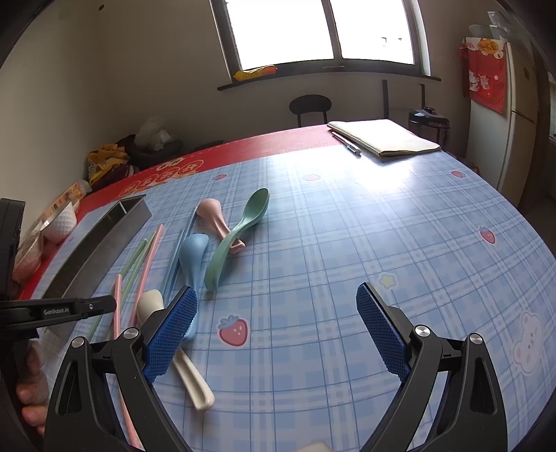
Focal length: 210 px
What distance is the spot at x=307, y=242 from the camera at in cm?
About 22.0 centimeters
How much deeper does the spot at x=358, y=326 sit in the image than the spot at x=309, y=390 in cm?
About 2.8 centimeters
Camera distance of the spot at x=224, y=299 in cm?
About 18.4 centimeters
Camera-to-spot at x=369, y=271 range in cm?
About 17.6 centimeters
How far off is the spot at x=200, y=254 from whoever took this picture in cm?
About 21.7 centimeters
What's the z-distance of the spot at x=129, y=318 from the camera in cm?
About 17.9 centimeters
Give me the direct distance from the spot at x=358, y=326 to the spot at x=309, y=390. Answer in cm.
About 5.9 centimeters
